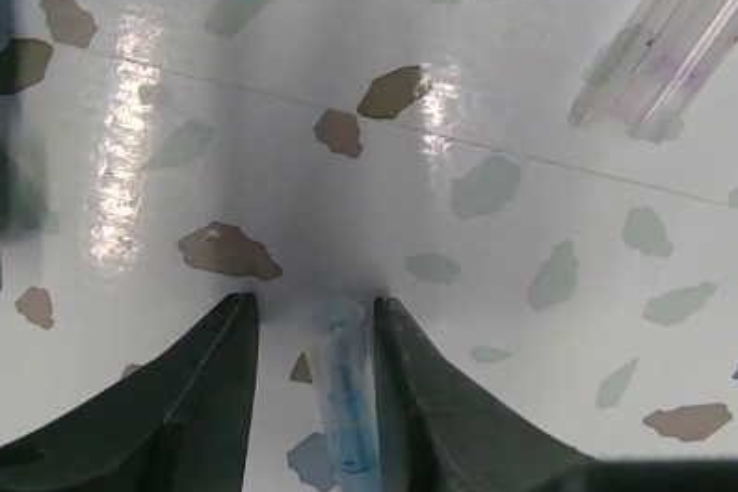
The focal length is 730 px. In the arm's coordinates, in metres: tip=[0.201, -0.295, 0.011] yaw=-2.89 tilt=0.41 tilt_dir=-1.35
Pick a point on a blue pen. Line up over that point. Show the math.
Blue pen: at (339, 348)
Where the gripper would land: (314, 298)
Error right in the image ≈ 0.006 m
Error up in the image ≈ -0.011 m
Image right, in the arm's axes = (cos(yaw), sin(yaw)) = (cos(-2.89), sin(-2.89)) = (-0.969, -0.249)
Image up, in the arm's axes = (-sin(yaw), cos(yaw)) = (0.249, -0.969)
Move = error right × image right + error up × image up = 0.006 × (-0.969, -0.249) + (-0.011) × (0.249, -0.969) = (-0.009, 0.009) m
Target = tip + move = (0.201, -0.295) + (-0.009, 0.009) = (0.192, -0.286) m
Distance to move = √((-0.009)² + 0.009²) = 0.013 m
Lined up to begin with (within 0.02 m)? 0.013 < 0.02, so yes
